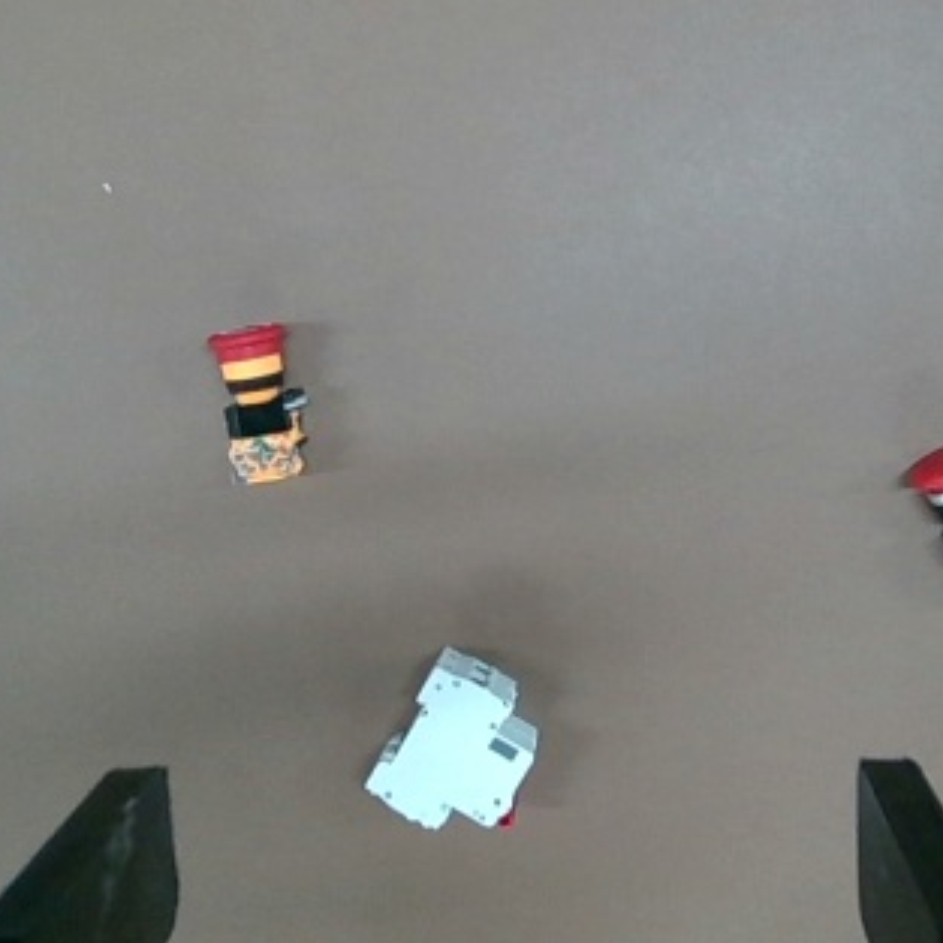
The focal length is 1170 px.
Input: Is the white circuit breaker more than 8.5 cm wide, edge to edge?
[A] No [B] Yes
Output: A
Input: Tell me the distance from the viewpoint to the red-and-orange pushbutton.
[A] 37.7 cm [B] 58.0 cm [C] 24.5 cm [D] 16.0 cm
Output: B
